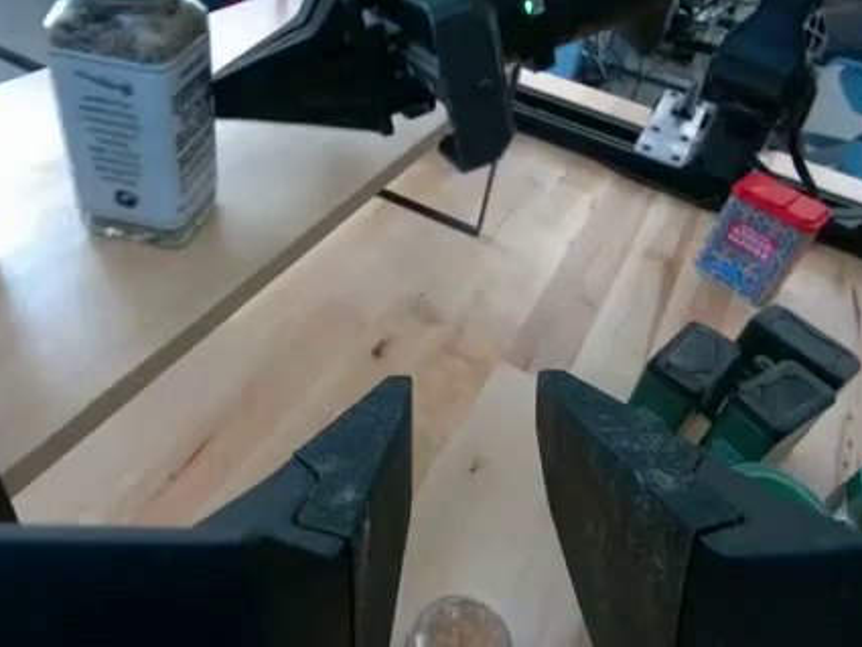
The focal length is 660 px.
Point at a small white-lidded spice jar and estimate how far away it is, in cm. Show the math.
Pixel: (126, 25)
Edge pixels: (55, 86), (209, 75)
Size in the image = sqrt((209 - 55)^2 + (86 - 75)^2) = 154 px
Real size: about 4.9 cm
Depth = focal length * real size / size in the image = 660 * 4.9 / 154 = 21.0 cm
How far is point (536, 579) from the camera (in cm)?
32.7
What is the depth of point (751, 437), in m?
0.33
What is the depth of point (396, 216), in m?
0.56
